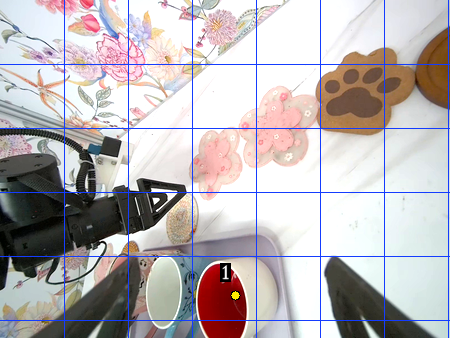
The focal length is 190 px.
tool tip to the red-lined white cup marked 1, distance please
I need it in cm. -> 24.4
